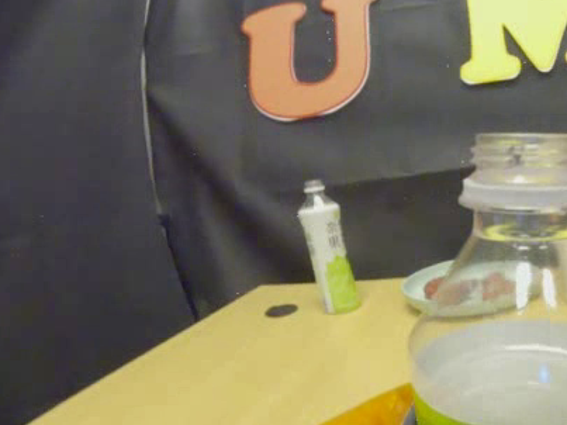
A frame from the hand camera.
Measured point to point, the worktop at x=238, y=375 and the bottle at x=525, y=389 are 47.2 centimeters apart.
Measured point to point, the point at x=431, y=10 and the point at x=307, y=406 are 79.2 centimeters apart.
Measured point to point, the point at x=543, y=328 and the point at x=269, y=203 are 86.1 centimeters apart.
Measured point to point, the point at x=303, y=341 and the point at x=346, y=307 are 10.8 centimeters apart.
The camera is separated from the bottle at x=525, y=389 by 8.1 centimeters.
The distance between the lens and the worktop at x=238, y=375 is 50.7 centimeters.
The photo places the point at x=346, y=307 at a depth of 64.9 centimeters.
